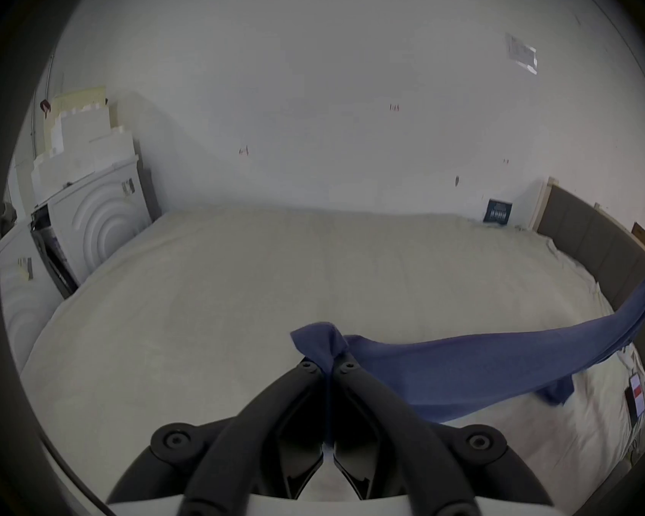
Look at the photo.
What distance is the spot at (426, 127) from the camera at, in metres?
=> 0.729m
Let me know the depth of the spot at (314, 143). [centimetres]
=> 82.4cm
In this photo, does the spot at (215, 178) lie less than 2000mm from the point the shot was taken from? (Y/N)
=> Y
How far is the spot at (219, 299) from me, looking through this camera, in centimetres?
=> 45.2cm
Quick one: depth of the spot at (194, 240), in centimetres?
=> 67.4cm
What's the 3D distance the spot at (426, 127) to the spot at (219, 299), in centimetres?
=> 96.6cm
